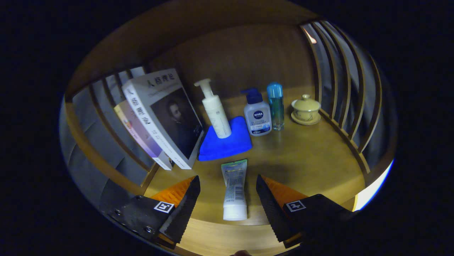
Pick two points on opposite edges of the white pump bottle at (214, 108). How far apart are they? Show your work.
Physical size ~ 4.2 cm
Opposite edges: (205, 112), (222, 105)
Apparent size = sqrt((222 - 205)**2 + (112 - 105)**2) = 18 px
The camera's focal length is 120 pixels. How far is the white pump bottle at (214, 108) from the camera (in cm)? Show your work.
Distance from the camera = focal length * physical size / apparent size = 120 * 4.2 / 18 = 28.0 cm
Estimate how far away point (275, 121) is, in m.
0.277
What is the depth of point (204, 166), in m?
0.264
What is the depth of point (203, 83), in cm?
23.0
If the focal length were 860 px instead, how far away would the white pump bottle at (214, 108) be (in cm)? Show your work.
Distance from the camera = focal length * physical size / apparent size = 860 * 4.2 / 18 = 200.7 cm
